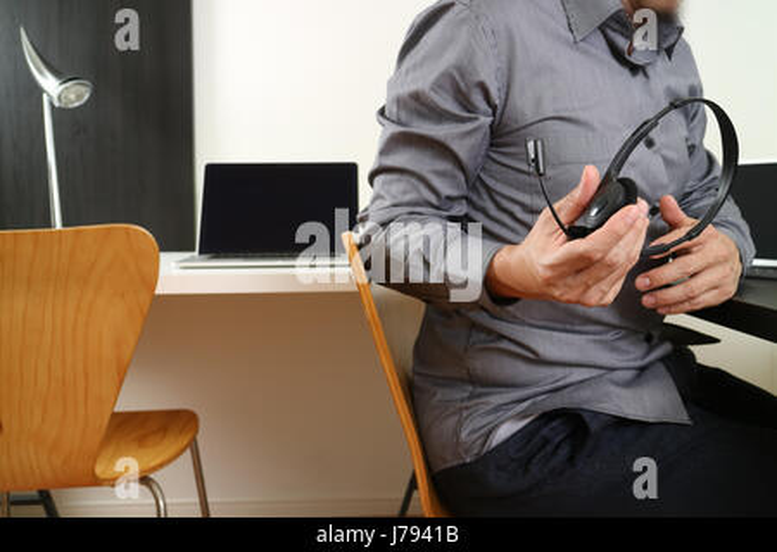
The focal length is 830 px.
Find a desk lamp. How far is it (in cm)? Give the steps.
Location: (59, 99)
Opposite edges: (23, 28), (61, 226)
Span in the image = sqrt((61 - 23)^2 + (226 - 28)^2) = 202 px
True span ≈ 39.1 cm
Distance = focal length * true span / span in the image = 830 * 39.1 / 202 = 160.7 cm
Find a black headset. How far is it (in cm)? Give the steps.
Location: (627, 188)
Opposite edges: (548, 204), (738, 152)
Span in the image = sqrt((738 - 548)^2 + (204 - 152)^2) = 197 px
True span ≈ 19.8 cm
Distance = focal length * true span / span in the image = 830 * 19.8 / 197 = 83.4 cm
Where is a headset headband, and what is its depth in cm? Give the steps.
Location: (724, 176)
Opposite edges: (662, 254), (701, 99)
Span in the image = sqrt((701 - 662)^2 + (254 - 99)^2) = 160 px
True span ≈ 17.9 cm
Distance = focal length * true span / span in the image = 830 * 17.9 / 160 = 92.9 cm
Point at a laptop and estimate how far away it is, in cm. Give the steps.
Location: (275, 216)
Opposite edges: (201, 228), (358, 200)
Span in the image = sqrt((358 - 201)^2 + (228 - 200)^2) = 159 px
True span ≈ 31.4 cm
Distance = focal length * true span / span in the image = 830 * 31.4 / 159 = 163.9 cm
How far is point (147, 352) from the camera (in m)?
1.858
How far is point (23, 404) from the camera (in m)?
1.158
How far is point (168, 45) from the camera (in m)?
1.777
